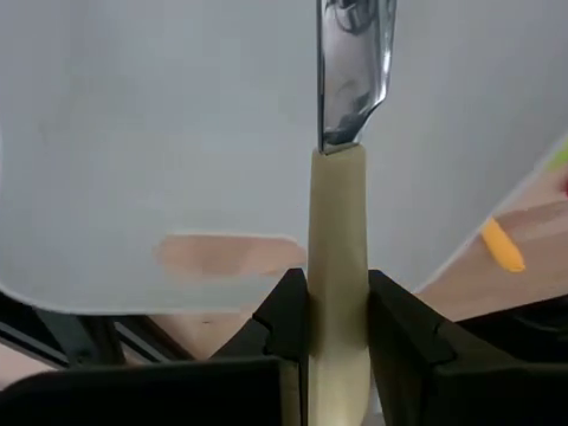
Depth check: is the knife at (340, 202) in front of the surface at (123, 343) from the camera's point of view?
yep
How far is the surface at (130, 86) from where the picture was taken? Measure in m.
0.148m
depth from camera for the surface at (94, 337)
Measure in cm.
21.8cm
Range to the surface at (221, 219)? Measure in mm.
213mm
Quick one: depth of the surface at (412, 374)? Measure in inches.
2.5in
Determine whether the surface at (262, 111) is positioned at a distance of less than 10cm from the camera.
nope
